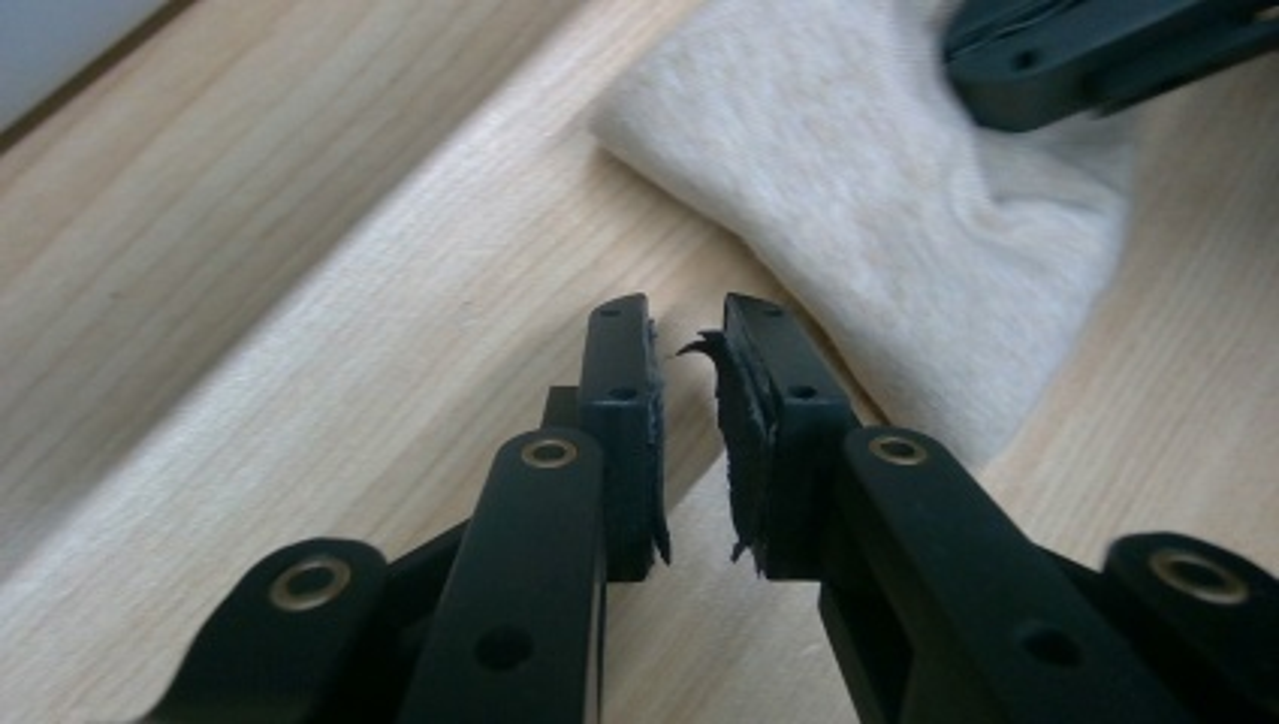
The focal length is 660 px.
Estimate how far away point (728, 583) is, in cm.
10.9
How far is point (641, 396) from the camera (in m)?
0.08
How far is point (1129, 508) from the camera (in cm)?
12.6
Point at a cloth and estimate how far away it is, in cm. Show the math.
Pixel: (930, 224)
Endpoints: (665, 41), (1084, 321)
Size in the image = sqrt((1084 - 665)**2 + (321 - 41)**2) = 504 px
True size ~ 8.1 cm
Distance from the camera = focal length * true size / size in the image = 660 * 8.1 / 504 = 10.6 cm
